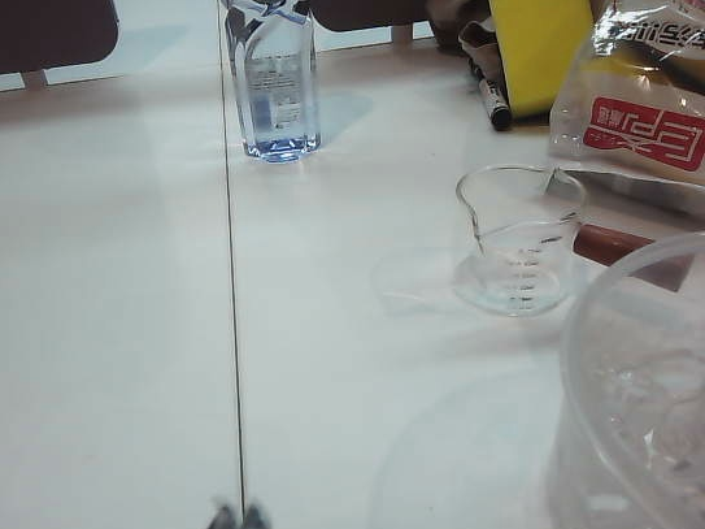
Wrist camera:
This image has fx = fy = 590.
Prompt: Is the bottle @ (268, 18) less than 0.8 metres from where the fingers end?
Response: Yep

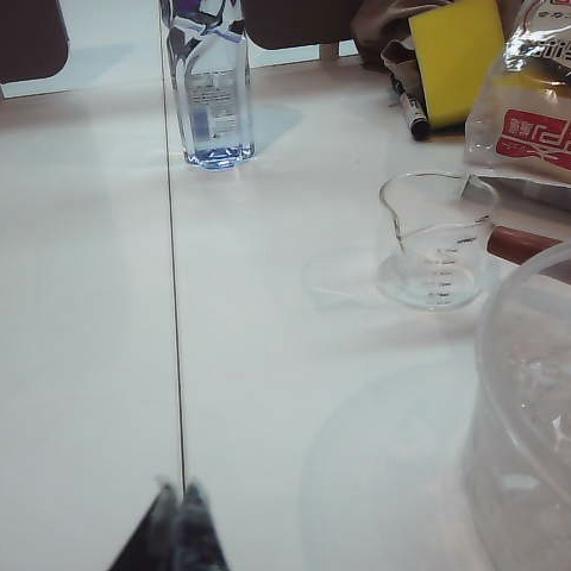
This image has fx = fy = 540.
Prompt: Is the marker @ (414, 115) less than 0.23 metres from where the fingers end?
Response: Nope

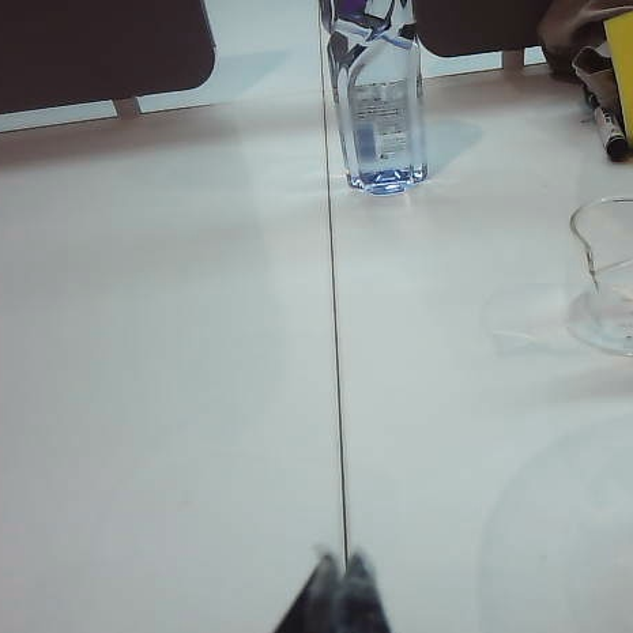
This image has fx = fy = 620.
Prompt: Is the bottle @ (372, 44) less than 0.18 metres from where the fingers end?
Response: Nope

